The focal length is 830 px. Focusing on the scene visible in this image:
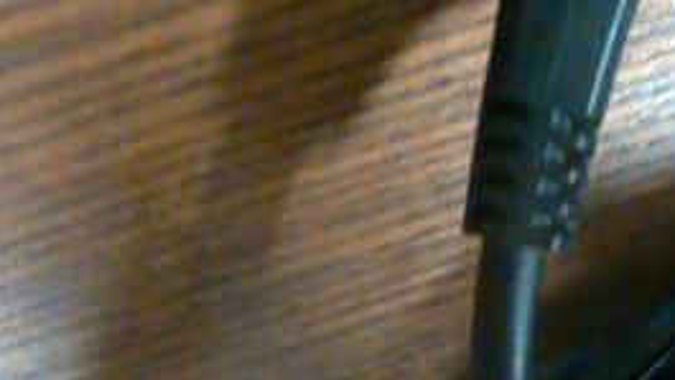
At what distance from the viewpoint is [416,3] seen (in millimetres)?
84

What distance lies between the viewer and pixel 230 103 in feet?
0.28

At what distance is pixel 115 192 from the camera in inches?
3.46

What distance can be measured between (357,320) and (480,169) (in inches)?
1.22

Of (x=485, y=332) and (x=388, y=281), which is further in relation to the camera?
(x=388, y=281)

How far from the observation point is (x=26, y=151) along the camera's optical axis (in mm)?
87

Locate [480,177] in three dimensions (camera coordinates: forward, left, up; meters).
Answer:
(0.068, -0.012, 0.001)

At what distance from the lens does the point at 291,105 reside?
8.6cm

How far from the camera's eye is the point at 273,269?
9.1cm

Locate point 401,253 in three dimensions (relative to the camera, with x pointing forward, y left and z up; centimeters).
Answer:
(9.1, -0.7, -0.7)

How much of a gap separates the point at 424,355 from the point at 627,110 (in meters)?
0.04

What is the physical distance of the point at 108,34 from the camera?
3.31 inches

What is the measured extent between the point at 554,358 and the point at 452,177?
0.02m

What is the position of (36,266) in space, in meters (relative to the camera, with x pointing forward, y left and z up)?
(0.090, 0.031, -0.008)

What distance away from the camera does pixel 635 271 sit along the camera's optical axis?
0.09 metres

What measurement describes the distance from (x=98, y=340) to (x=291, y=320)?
2.1 cm

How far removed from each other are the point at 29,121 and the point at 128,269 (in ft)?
0.06

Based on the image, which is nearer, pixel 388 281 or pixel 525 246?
pixel 525 246

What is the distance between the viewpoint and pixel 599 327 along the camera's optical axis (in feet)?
0.31

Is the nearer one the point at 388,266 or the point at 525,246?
the point at 525,246

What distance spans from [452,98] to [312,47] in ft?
0.05
